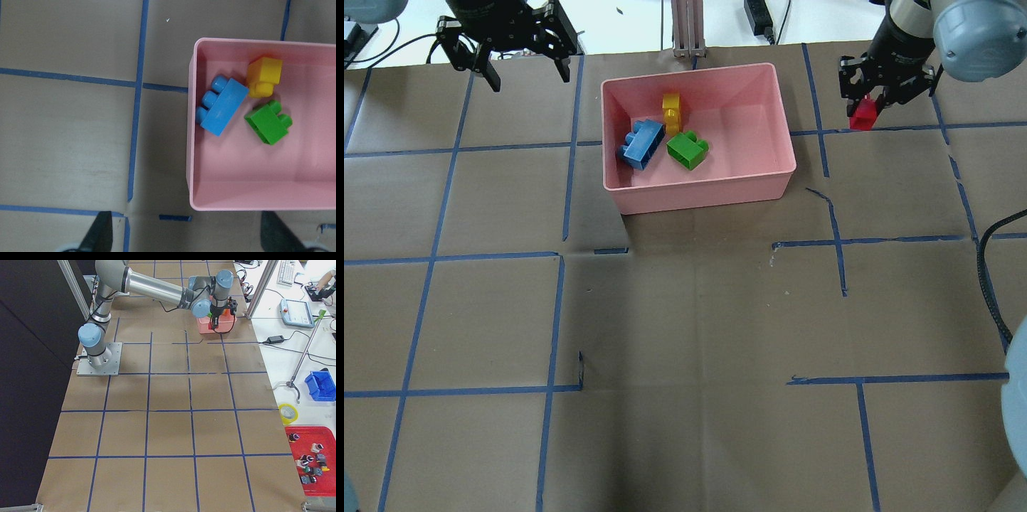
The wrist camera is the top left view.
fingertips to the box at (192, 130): right: 1.8 cm, up: 3.1 cm, forward: 18.3 cm
